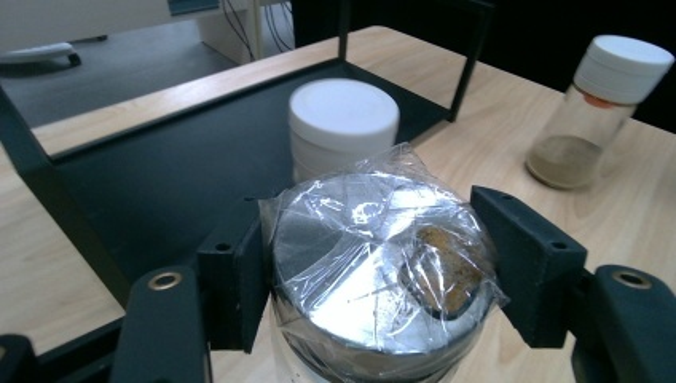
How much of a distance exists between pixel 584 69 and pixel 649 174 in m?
0.18

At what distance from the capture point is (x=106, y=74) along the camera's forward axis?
178.6 cm

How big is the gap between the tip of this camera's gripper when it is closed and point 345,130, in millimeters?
59

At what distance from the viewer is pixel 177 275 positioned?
6.7cm

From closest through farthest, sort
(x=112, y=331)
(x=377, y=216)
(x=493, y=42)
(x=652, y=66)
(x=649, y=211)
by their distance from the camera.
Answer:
1. (x=112, y=331)
2. (x=377, y=216)
3. (x=652, y=66)
4. (x=649, y=211)
5. (x=493, y=42)

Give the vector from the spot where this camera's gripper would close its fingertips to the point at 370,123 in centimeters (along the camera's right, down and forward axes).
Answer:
(0.6, -4.0, 5.2)

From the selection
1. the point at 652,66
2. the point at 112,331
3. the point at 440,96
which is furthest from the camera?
the point at 440,96

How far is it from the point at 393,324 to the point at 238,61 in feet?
6.91

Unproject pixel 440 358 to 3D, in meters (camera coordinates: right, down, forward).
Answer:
(0.020, 0.033, 0.068)

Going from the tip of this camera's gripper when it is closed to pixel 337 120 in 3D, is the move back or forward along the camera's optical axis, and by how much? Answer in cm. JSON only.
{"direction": "forward", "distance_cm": 5.1}

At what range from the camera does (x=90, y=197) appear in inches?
11.06

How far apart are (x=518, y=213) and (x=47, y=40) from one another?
1.58 meters

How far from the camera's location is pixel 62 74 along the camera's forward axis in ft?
5.74

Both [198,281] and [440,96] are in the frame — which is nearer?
[198,281]

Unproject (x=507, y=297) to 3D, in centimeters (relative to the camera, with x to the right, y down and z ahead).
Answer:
(4.0, 2.5, 8.2)

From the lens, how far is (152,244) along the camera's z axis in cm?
25.4

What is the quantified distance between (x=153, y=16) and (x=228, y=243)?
162.4 cm

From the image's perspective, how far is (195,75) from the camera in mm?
1856

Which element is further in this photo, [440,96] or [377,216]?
[440,96]

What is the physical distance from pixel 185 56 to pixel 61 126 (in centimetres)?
190.8

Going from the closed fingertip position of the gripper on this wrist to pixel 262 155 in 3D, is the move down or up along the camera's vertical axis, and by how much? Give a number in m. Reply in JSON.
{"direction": "up", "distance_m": 0.043}

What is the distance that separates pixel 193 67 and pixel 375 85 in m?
1.77

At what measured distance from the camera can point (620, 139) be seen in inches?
16.70

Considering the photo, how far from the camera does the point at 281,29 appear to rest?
2.03 metres

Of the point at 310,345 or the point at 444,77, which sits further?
the point at 444,77

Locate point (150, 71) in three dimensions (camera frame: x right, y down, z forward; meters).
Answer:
(-1.004, -0.650, 1.846)

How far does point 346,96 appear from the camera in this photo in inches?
7.17
